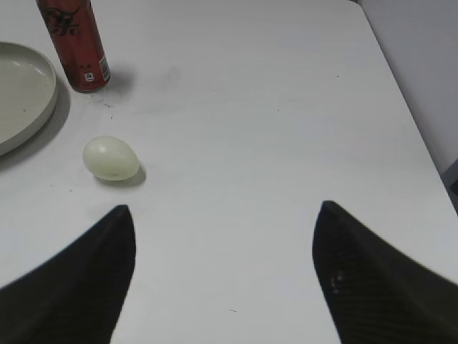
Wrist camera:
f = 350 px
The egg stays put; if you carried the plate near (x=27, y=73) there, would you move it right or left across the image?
right
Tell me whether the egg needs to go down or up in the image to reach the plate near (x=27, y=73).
up
